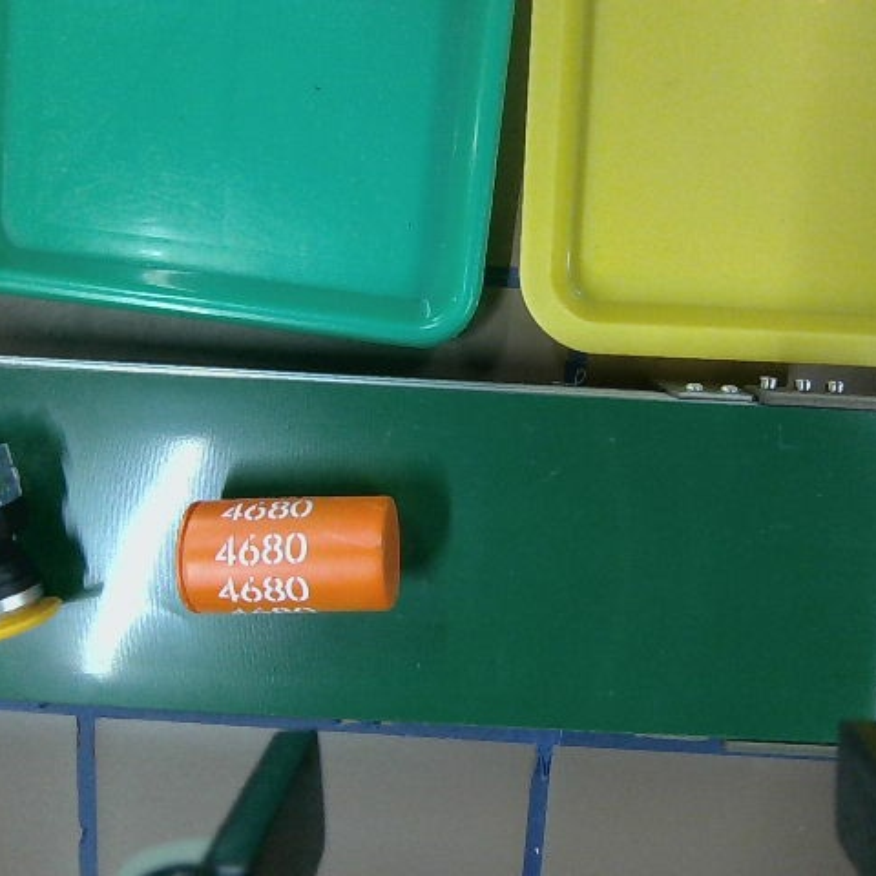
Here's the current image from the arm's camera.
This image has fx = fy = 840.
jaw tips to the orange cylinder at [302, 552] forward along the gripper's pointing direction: 171 mm.
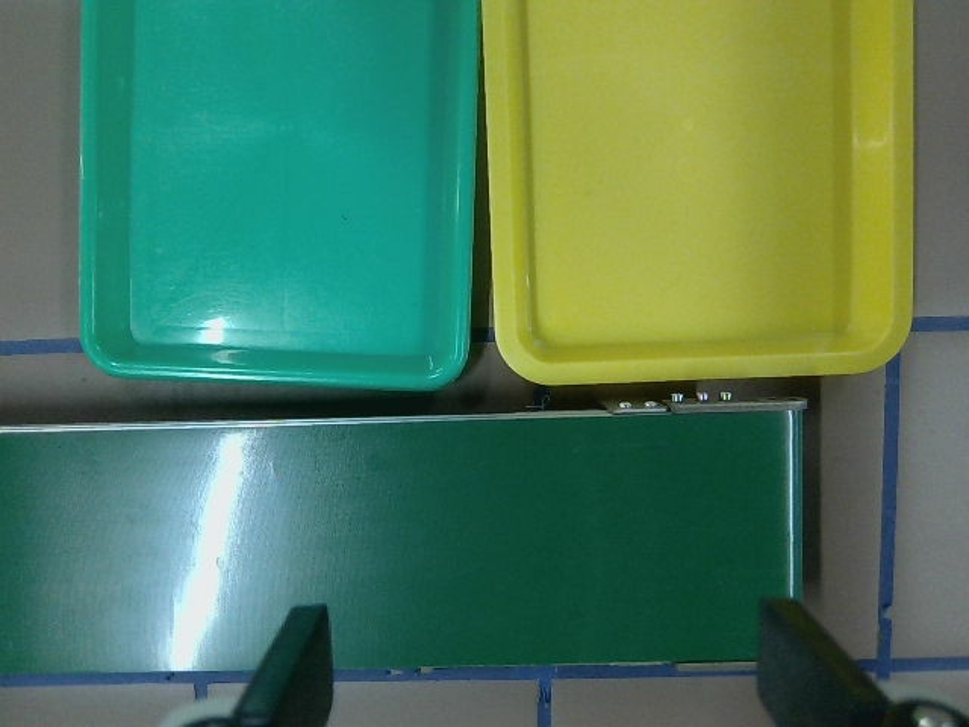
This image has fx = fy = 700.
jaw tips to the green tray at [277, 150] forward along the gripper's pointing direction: 323 mm.
